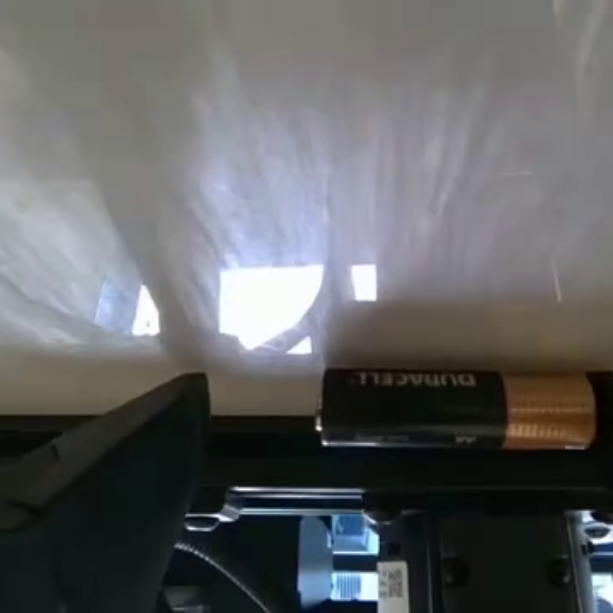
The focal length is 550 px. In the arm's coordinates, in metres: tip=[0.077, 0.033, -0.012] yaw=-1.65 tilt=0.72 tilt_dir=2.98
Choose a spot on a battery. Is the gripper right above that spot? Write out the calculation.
Battery: pixel (390, 407)
Where the gripper would land: (395, 398)
Error right in the picture ≈ -0.002 m
Error up in the picture ≈ 0.007 m
Picture right, in the arm's axes = (cos(yaw), sin(yaw)) = (cos(-1.65), sin(-1.65)) = (-0.079, -0.997)
Picture up, in the arm's axes = (-sin(yaw), cos(yaw)) = (0.997, -0.079)
Move = error right · picture right + error up · picture up = -0.002 · (-0.079, -0.997) + 0.007 · (0.997, -0.079) = (0.007, 0.001) m
Target = tip + move = (0.077, 0.033) + (0.007, 0.001) = (0.084, 0.034) m
Distance to move = √(0.007² + 0.001²) = 0.007 m
Lined up (within 0.02 m)? 0.007 < 0.02, so yes
